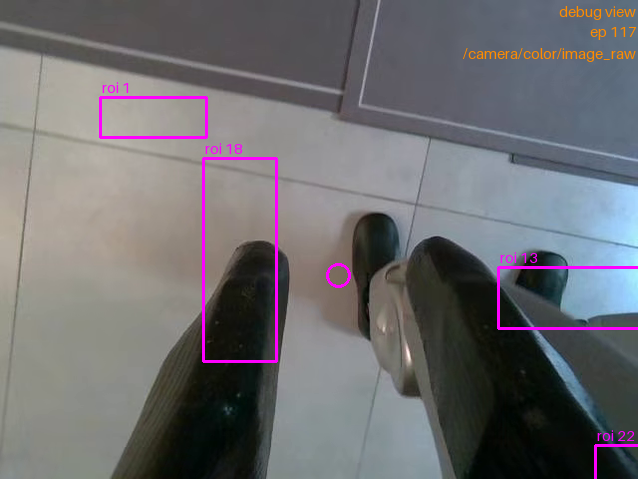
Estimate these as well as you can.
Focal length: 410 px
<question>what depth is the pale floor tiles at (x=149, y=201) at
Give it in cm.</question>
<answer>60.0</answer>
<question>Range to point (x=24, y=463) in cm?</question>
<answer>65.4</answer>
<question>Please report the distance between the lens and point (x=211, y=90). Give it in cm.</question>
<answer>58.1</answer>
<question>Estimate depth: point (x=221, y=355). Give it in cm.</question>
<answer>5.9</answer>
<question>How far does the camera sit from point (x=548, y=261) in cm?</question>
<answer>61.0</answer>
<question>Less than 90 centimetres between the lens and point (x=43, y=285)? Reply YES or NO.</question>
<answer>YES</answer>
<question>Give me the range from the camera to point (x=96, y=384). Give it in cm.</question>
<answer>63.9</answer>
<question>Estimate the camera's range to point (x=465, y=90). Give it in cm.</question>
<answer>58.1</answer>
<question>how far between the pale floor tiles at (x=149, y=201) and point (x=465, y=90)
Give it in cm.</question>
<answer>48.7</answer>
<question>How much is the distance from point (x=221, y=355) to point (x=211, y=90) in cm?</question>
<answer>58.8</answer>
